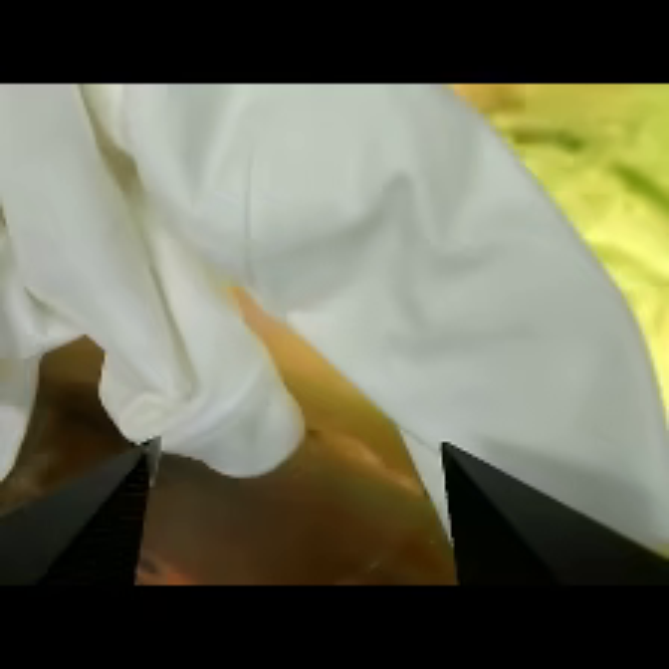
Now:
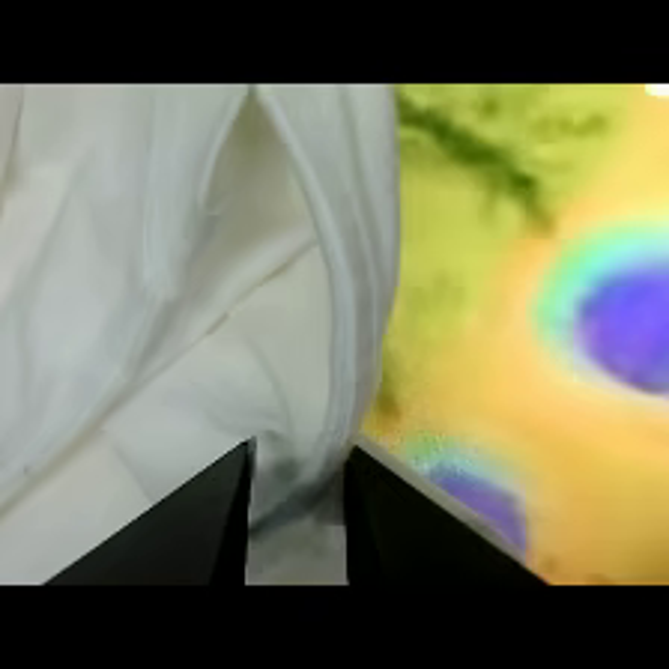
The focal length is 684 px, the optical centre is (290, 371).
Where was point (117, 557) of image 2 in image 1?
on the gripper
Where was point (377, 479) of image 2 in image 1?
on the gripper
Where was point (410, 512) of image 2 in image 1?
on the gripper
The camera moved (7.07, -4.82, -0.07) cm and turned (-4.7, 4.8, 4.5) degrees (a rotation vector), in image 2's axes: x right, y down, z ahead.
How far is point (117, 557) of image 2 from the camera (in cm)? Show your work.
Match in image 1: it moves with the camera, so can't triangulate
Depth ≈ 12.7 cm
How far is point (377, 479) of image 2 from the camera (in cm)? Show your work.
Match in image 1: it moves with the camera, so can't triangulate
Depth ≈ 16.5 cm
